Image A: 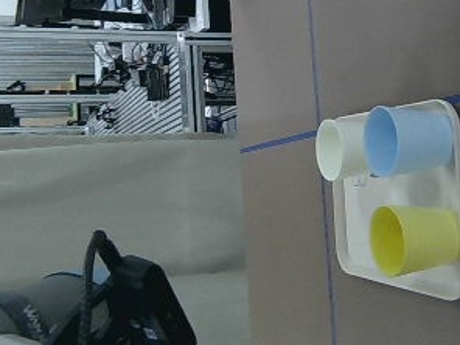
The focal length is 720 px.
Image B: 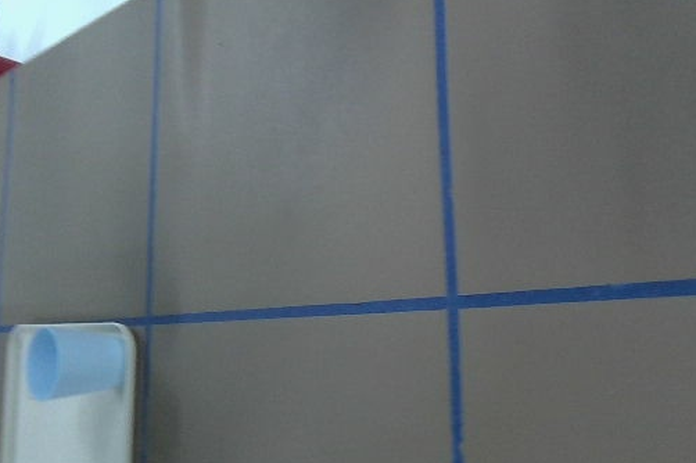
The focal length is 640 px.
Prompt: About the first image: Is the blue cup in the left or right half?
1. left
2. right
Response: 2

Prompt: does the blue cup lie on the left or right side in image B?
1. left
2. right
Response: 1

